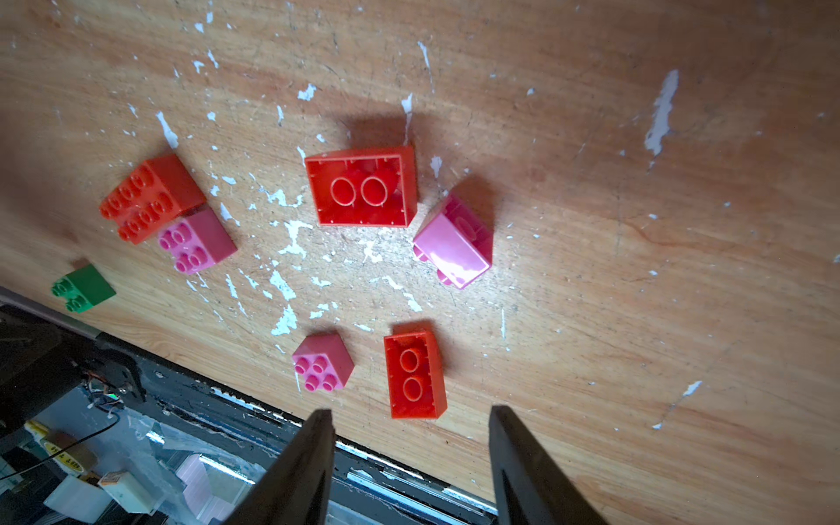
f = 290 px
What's the grasp width for the pink brick @ column 455, row 246?
1.2 inches.
Width across the smaller red brick @ column 415, row 373, please.
1.4 inches.
How far is the smaller red brick @ column 415, row 373 from me, looking through this camera?
7.6 inches.
What distance separates the smaller red brick @ column 415, row 373 from the pink brick @ column 455, row 246?
4.0 inches.
